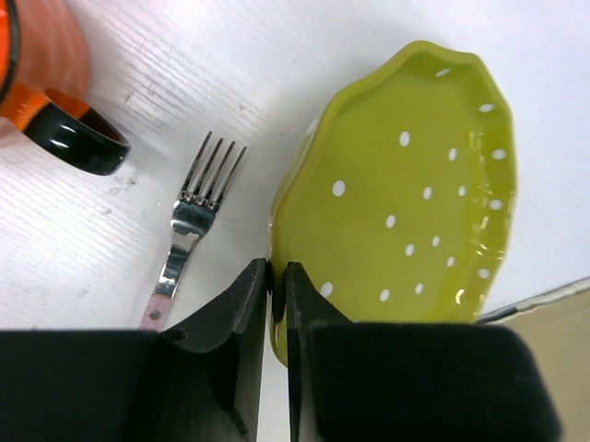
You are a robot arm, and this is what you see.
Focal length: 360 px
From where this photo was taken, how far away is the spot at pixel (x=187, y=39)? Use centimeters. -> About 18.5 centimeters.
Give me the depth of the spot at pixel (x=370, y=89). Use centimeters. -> That's 15.3 centimeters.
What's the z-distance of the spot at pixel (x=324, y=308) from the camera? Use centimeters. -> I'd say 9.2 centimeters.
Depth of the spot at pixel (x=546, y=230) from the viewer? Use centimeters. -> Close to 27.1 centimeters.
